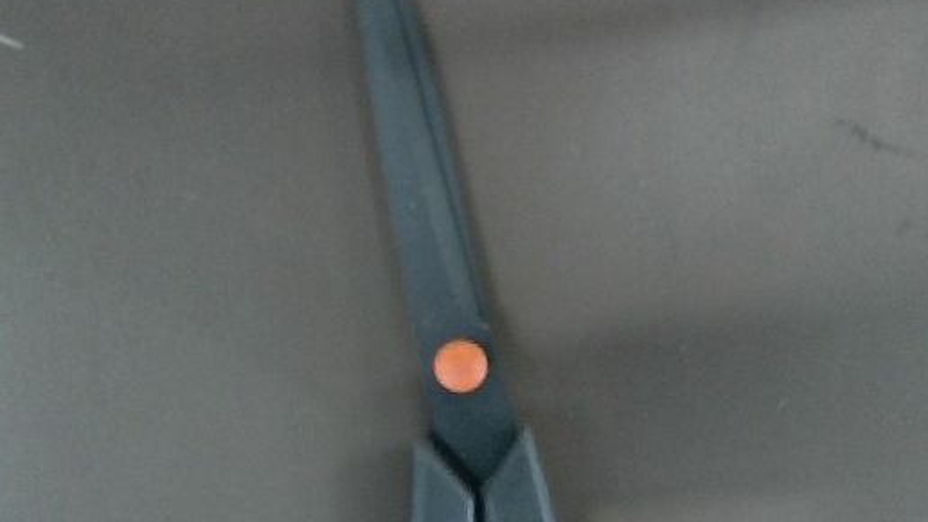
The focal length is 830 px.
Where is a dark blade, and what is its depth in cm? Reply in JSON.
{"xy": [475, 425], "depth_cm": 16.1}
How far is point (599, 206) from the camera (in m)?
0.159
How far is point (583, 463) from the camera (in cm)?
16.9
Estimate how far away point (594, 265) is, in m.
0.161
